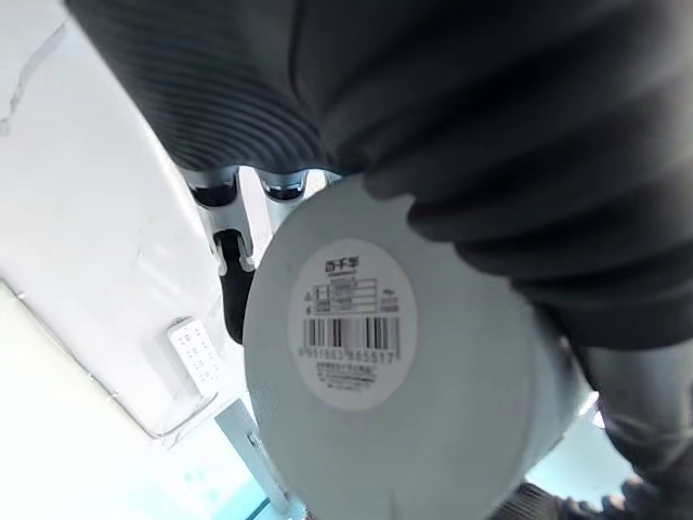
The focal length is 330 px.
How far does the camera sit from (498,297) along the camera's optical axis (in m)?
0.071

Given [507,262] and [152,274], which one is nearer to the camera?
[507,262]

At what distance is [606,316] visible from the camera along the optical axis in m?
0.063

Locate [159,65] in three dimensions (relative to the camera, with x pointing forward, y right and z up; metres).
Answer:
(0.069, -0.042, 0.043)

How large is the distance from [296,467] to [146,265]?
0.663m

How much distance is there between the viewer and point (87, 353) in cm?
62.1

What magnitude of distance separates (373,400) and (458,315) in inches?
1.31

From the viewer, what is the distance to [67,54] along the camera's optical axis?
0.435 m

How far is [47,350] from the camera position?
0.513 m

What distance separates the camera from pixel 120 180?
54.2 cm

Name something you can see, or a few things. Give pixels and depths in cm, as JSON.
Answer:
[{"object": "round barcode label", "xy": [353, 335], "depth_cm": 9.1}]

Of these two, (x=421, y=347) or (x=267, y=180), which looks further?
(x=267, y=180)

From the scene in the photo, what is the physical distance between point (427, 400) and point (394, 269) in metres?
0.033

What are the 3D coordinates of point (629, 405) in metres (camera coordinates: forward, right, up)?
(0.068, 0.057, -0.029)

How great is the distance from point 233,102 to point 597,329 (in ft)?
0.301

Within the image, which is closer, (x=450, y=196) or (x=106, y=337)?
(x=450, y=196)

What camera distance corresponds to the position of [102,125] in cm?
49.4

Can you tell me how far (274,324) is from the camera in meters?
0.109
